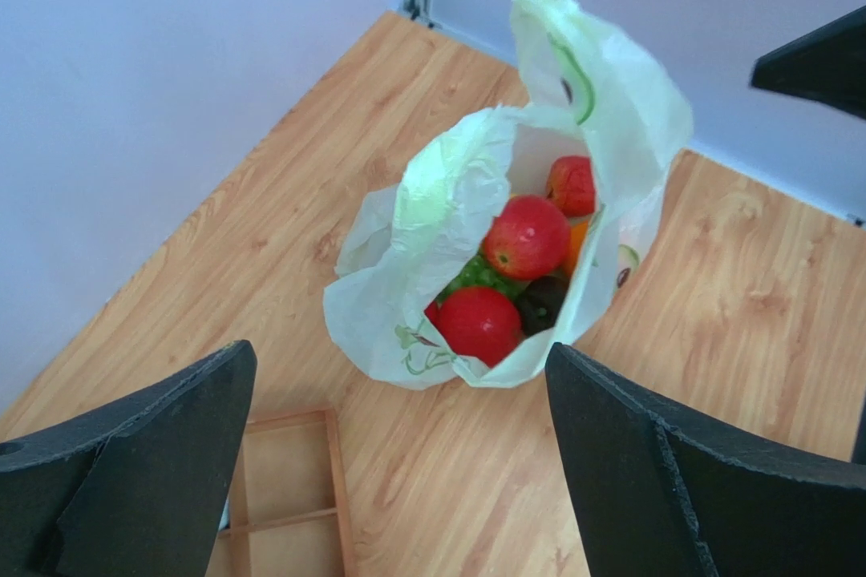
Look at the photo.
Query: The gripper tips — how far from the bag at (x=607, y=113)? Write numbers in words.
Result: Nine inches.
